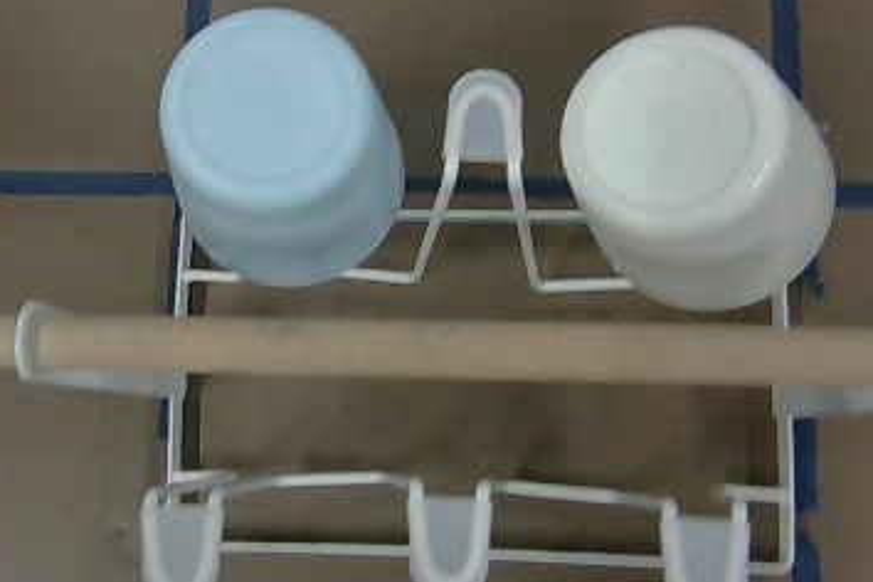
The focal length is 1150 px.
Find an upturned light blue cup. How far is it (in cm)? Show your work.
Position in the image: (274, 141)
Edge pixels: (174, 183), (387, 112)
Span in the image = √((387 − 174)² + (183 − 112)²) = 225 px
Physical span ≈ 6.1 cm
Distance = focal length × physical span ÷ span in the image = 1150 × 6.1 ÷ 225 = 31.2 cm
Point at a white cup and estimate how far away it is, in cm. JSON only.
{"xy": [696, 168], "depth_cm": 29.5}
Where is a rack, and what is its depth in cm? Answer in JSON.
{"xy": [479, 553], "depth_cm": 27.9}
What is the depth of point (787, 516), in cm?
41.8
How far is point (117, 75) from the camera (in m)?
0.481
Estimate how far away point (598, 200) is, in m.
0.303
